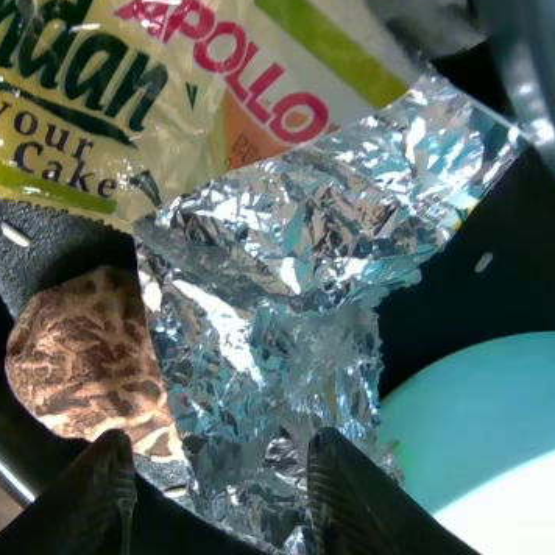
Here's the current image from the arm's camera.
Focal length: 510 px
To point right at the snack wrapper near 78,102, I need to shift 20 mm left and 63 mm up.
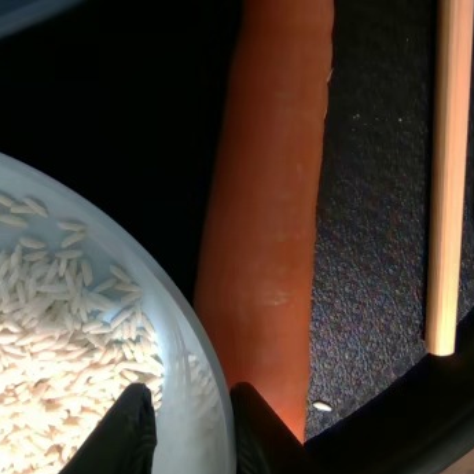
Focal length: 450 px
To point right at the round black tray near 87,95, I need to shift 24 mm left and 58 mm up.
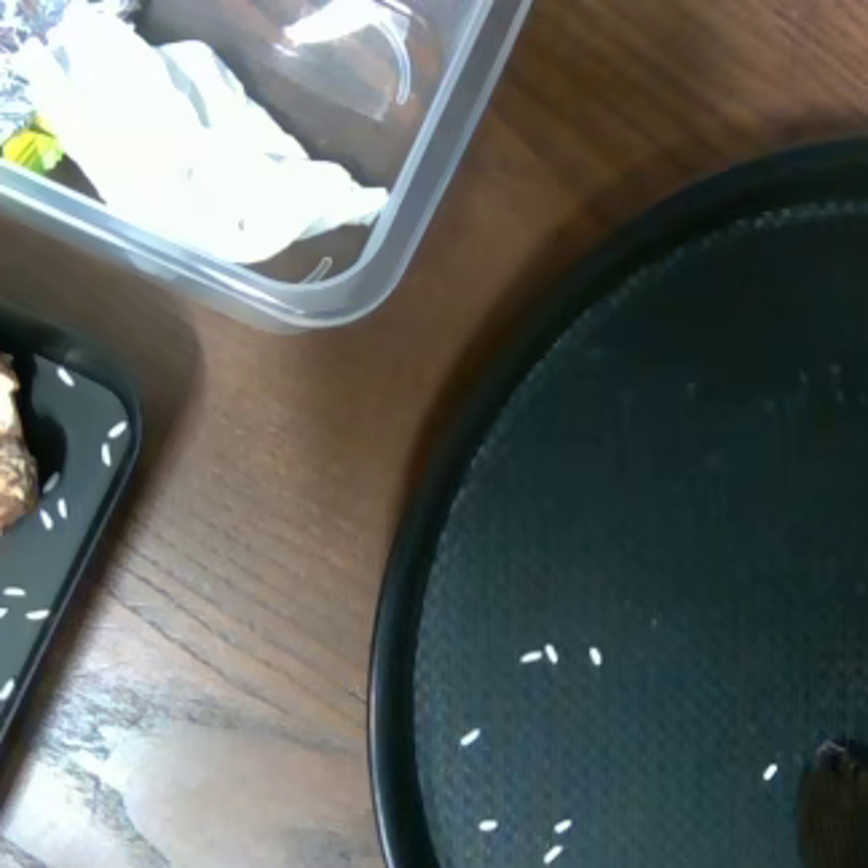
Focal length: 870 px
To point right at the white tissue, I need to shift 54 mm left and 44 mm up.
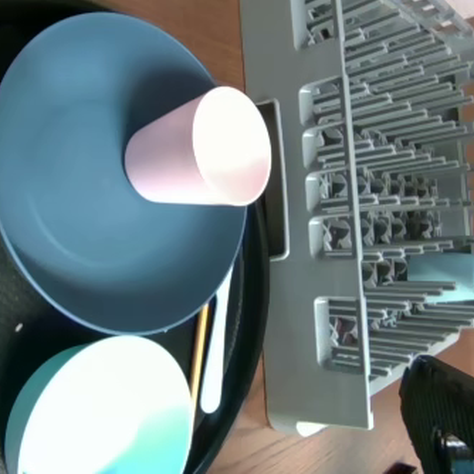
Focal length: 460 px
To point right at the light-blue cup near 102,408, I need to shift 55 mm left and 175 mm down.
